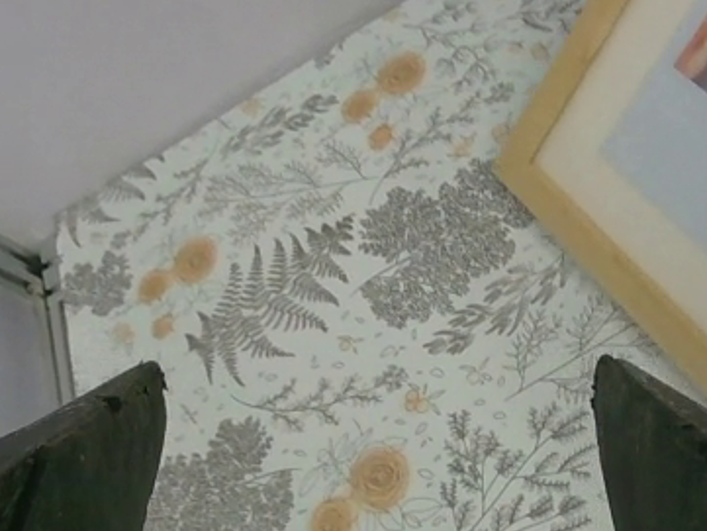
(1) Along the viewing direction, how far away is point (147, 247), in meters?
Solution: Roughly 0.634m.
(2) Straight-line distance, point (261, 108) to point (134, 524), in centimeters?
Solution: Roughly 53.6cm.
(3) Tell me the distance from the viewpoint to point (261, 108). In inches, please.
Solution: Roughly 25.1in.
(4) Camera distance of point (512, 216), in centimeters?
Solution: Roughly 49.9cm.
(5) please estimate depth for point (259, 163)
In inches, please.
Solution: Roughly 24.2in.
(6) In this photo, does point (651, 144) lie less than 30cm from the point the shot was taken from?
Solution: No.
